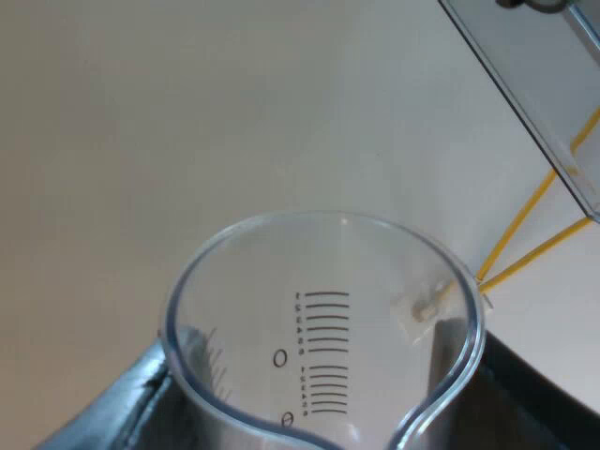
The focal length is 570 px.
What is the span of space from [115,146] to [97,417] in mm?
689

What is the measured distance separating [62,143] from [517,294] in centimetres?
63.6

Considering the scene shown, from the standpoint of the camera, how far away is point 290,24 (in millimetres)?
733

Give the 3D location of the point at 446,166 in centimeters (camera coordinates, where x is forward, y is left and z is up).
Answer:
(80.3, -19.6, 10.3)

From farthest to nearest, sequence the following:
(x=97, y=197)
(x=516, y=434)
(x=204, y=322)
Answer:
(x=97, y=197), (x=204, y=322), (x=516, y=434)

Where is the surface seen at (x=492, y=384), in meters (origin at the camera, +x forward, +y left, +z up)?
(0.090, -0.029, -0.023)

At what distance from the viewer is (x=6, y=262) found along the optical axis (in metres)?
0.726

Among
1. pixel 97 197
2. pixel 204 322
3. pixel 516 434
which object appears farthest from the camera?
pixel 97 197

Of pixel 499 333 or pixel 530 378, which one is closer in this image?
pixel 530 378

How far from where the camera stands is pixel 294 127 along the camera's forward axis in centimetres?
75.8

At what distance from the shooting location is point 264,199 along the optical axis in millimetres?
765

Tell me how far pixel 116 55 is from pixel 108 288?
11.58 inches

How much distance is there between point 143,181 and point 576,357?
2.042ft

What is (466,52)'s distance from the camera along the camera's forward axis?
76.5 cm

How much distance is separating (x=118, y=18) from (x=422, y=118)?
0.413 m

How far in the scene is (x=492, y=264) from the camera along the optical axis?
2.635 feet

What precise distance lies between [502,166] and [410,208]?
0.458ft

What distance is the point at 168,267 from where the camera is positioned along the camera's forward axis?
752 millimetres

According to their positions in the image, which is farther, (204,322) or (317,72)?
(317,72)

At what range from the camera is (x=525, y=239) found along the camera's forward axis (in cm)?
79.5

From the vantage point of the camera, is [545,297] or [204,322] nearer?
[204,322]

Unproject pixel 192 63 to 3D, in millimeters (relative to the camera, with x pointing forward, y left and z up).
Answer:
(721, 145, 222)

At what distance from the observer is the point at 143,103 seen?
2.360 ft
